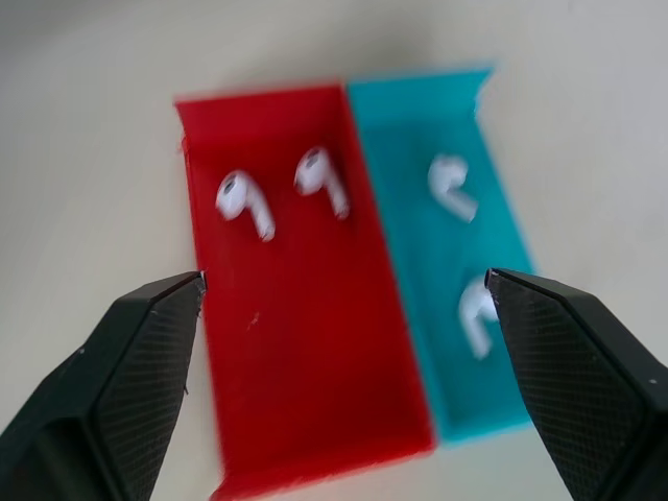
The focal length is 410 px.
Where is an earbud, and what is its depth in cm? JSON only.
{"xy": [240, 193], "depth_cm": 18.5}
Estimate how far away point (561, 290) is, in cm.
7.8
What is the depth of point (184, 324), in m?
0.089
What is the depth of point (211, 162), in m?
0.205
